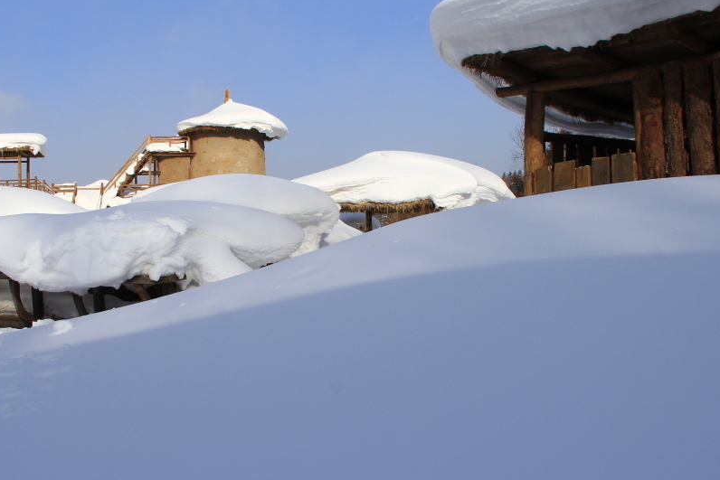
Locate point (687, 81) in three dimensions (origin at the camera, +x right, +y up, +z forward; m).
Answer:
(2.39, 1.15, 4.40)

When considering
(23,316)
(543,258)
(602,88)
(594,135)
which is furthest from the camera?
(594,135)

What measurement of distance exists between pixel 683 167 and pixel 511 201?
2565 millimetres

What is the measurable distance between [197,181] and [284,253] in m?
1.71

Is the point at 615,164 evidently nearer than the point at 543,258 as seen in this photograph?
No

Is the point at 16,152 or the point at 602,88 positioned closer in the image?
the point at 602,88

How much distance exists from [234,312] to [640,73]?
4.07m

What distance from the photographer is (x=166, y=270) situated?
3789mm

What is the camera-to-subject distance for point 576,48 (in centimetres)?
437

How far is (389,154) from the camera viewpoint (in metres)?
16.1

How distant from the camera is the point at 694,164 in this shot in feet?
14.3

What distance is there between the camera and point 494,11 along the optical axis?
4.23 m

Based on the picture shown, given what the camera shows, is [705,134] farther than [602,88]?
No

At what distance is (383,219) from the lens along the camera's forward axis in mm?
17685

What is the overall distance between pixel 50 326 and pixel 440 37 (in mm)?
3699

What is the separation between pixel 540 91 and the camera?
5.36 metres

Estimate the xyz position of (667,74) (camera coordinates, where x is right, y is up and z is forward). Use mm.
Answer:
(2316, 1243, 4537)

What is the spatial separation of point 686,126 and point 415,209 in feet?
33.5

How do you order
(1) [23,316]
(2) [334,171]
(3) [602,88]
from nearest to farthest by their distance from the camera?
(1) [23,316]
(3) [602,88]
(2) [334,171]

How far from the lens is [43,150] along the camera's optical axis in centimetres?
2059

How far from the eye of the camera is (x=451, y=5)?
4.47 m

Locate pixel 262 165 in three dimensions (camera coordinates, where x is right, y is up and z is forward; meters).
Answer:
(-3.13, 2.36, 18.62)

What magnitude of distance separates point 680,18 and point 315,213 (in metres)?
3.55
